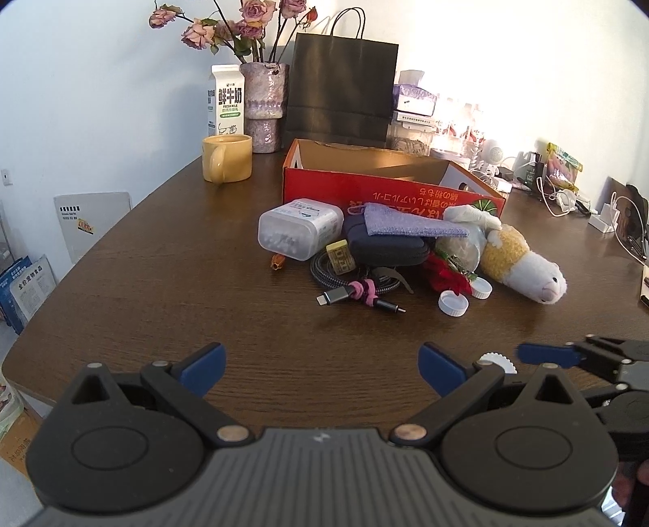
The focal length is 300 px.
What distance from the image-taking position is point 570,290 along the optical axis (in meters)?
0.336

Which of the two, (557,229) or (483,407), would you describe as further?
(557,229)

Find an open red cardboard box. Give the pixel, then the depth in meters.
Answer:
(390, 185), 0.380 meters

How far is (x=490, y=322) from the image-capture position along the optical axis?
0.873 ft

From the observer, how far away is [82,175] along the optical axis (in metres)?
0.819

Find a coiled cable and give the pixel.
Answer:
[357, 290]

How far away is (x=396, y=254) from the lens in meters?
0.259

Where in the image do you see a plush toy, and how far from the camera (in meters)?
(523, 264), 0.287 meters

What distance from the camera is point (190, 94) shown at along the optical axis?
71.7 centimetres

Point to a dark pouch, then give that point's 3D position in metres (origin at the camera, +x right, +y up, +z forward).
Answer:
(385, 247), at (0.055, 0.020, 0.258)

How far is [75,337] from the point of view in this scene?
195 millimetres

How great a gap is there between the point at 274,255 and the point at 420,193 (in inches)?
8.54

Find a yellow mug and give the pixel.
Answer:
[227,158]

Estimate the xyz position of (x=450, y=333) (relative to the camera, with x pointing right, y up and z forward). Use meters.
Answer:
(0.115, -0.056, 0.251)

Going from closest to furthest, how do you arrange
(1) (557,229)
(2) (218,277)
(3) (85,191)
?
1. (2) (218,277)
2. (1) (557,229)
3. (3) (85,191)

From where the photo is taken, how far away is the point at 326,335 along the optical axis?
238 millimetres

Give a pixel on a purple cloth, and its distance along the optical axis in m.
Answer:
(410, 223), 0.287 m

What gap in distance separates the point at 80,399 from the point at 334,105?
757 millimetres

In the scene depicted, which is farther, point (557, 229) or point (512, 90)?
point (512, 90)

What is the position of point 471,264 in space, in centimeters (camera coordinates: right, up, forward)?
(16.1, 0.7, 30.0)

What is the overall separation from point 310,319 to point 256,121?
2.023ft

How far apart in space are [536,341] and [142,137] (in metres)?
1.076

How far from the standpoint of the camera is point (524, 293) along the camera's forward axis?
0.293 metres
